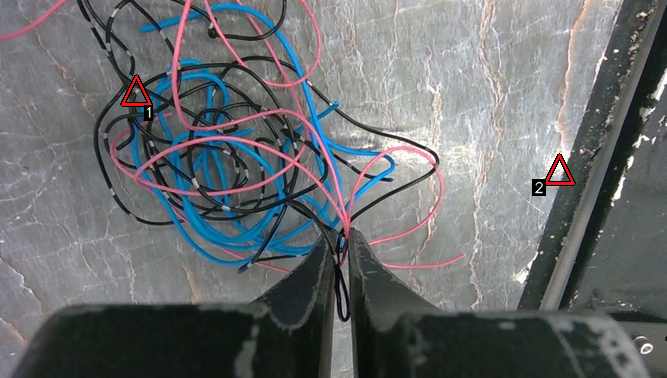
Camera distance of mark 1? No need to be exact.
152 mm.
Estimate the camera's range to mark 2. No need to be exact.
179 mm.
